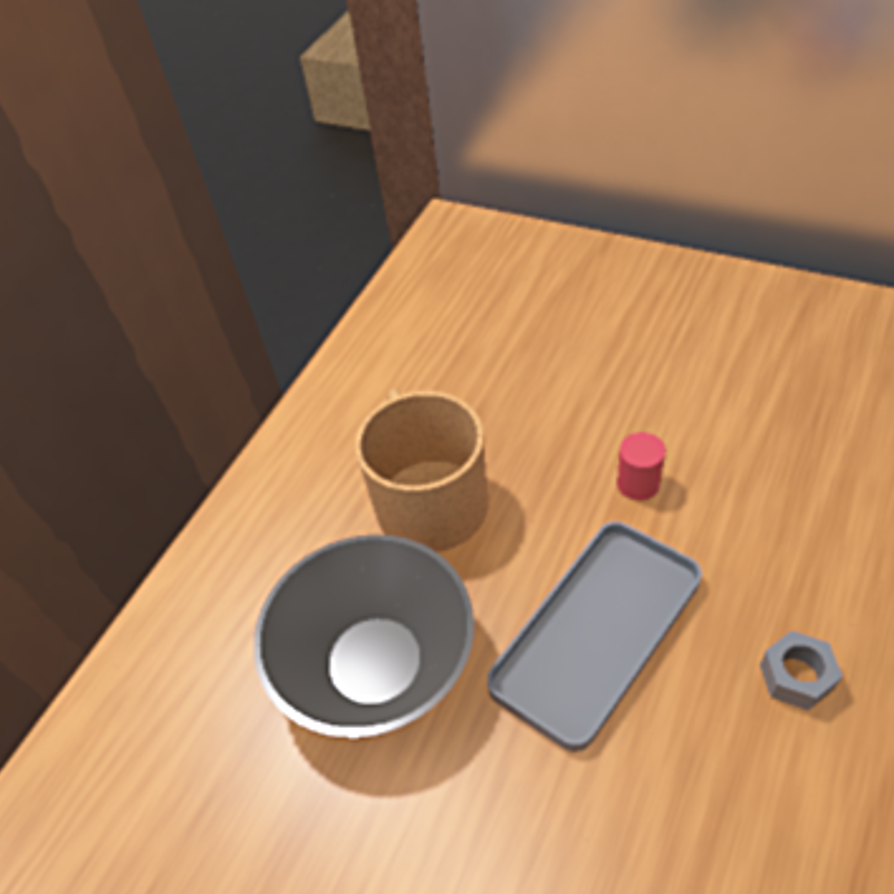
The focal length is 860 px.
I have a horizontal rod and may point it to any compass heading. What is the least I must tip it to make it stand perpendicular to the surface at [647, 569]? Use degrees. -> ~90°
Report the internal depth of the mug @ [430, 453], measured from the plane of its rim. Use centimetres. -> ~7.5 centimetres
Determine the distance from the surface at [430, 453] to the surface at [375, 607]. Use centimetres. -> ~13.6 centimetres
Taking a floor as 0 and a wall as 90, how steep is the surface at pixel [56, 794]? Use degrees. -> ~0°
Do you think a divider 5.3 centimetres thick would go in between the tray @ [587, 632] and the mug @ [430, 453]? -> yes
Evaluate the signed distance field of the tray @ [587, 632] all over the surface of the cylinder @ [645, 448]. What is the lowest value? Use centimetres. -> ~3.0 centimetres
